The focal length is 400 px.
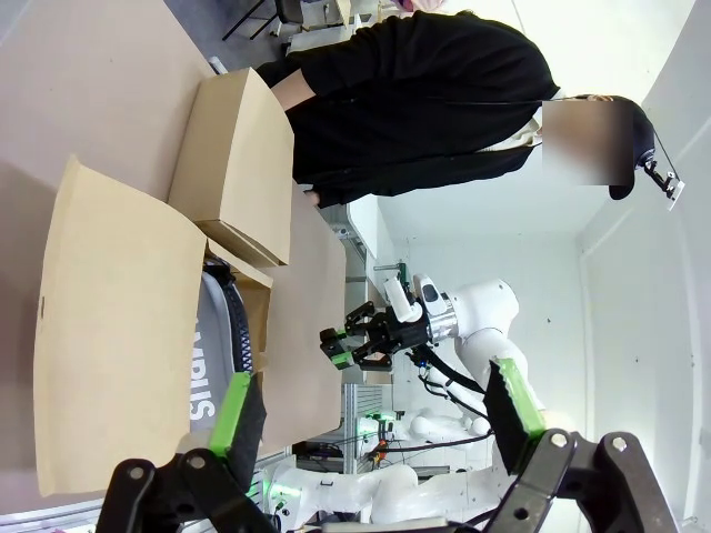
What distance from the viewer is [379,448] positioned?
236.0 cm

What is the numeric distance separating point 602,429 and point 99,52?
12.748 ft

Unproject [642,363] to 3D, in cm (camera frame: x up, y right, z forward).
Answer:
(-68.1, 214.3, 241.6)

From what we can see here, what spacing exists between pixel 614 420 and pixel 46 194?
144.45 inches

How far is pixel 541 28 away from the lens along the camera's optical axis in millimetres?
1831

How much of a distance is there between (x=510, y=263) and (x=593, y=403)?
1550 mm

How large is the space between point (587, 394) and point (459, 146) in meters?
3.280

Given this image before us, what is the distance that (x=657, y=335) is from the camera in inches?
89.22

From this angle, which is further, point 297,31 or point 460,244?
point 460,244

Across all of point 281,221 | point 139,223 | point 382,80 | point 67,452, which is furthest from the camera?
point 382,80

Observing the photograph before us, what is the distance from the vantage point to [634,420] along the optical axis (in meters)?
2.413

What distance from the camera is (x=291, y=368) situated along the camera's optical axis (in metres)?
0.847

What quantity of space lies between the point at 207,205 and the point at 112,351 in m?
0.220

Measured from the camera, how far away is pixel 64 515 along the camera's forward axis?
363 millimetres

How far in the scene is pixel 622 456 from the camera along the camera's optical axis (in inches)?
3.01

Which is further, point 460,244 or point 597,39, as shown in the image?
point 460,244

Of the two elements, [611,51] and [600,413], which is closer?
[611,51]

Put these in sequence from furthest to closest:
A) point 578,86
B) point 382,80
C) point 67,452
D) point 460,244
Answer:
point 460,244 > point 578,86 > point 382,80 > point 67,452

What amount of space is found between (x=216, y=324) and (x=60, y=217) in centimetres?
24.1

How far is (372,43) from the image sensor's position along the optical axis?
2.316ft

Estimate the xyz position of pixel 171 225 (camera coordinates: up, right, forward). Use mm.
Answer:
(44, -174, 353)

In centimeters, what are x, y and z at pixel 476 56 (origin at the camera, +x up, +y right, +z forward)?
(42.5, 23.7, 69.0)

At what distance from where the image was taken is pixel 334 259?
1.215 m
